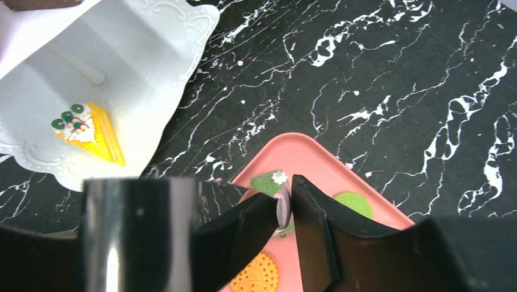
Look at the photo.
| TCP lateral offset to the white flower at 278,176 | Right by 26 mm. |
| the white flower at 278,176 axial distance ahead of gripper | 48 mm. |
